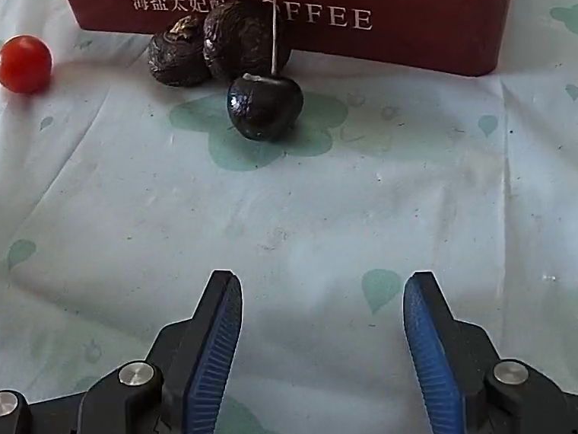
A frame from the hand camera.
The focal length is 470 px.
Question: From the camera's view, which of the two is not the rightmost: the tomato seen at 21,65 or the dark fruit seen at 262,106?
Answer: The tomato

Question: If the dark fruit seen at 262,106 and the tomato seen at 21,65 swapped places, would the dark fruit seen at 262,106 end up farther left in the picture?
Answer: Yes

